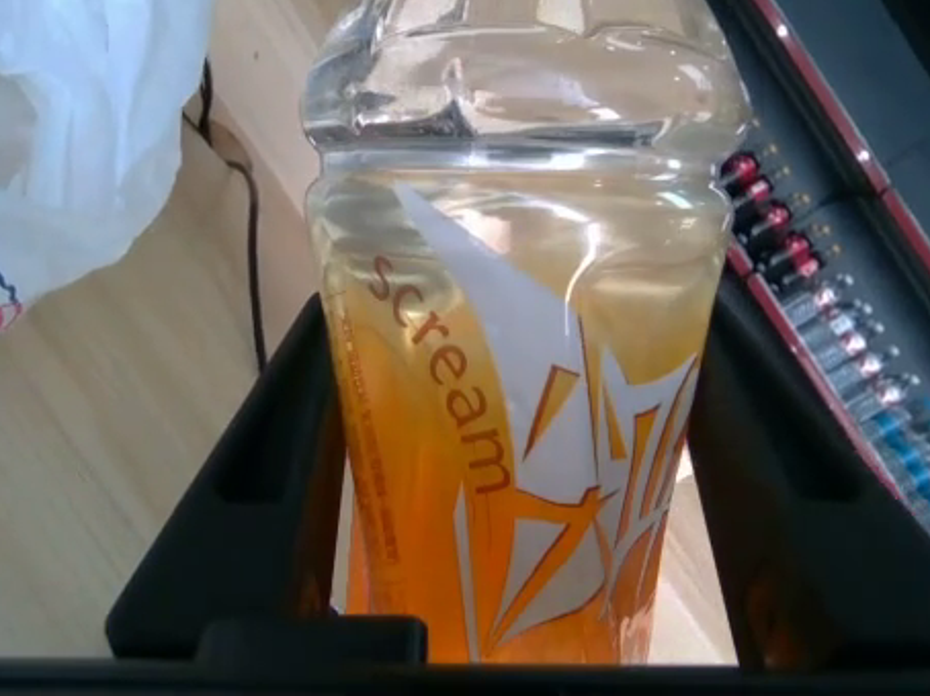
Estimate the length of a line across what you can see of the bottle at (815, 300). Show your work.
True size ≈ 19.0 cm
Opposite edges: (785, 316), (853, 282)
Size in the image = √((853 - 785)² + (316 - 282)²) = 76 px
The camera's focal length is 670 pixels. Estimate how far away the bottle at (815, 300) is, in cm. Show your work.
Depth = focal length × true size / size in the image = 670 × 19.0 / 76 = 167.5 cm
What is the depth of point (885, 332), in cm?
188.8
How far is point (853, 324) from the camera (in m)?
1.717
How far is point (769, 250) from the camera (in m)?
1.749
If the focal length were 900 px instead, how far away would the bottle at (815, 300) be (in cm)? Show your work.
Depth = focal length × true size / size in the image = 900 × 19.0 / 76 = 225.0 cm
